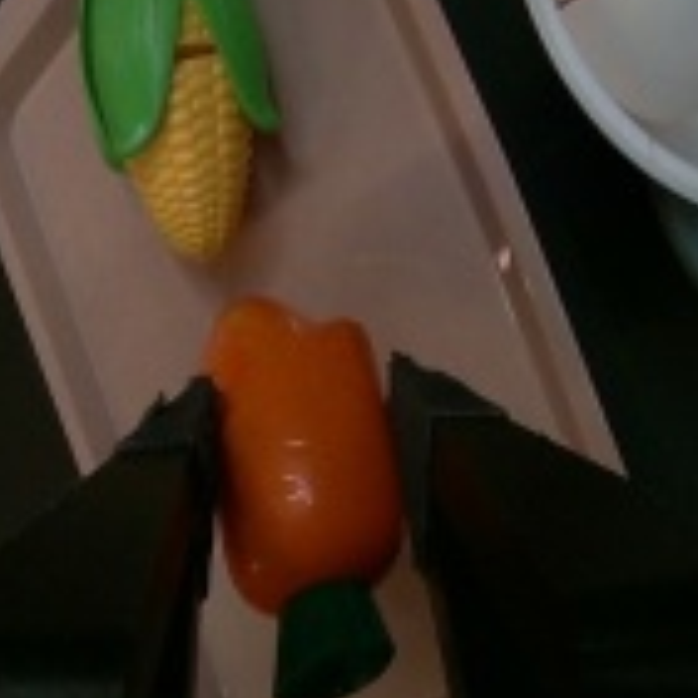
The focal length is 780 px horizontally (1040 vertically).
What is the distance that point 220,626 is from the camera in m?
0.239

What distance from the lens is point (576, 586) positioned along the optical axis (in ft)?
0.263

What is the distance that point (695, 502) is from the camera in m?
0.185

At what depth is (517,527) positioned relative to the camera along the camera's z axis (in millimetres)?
90

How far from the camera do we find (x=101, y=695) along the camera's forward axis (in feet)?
0.229
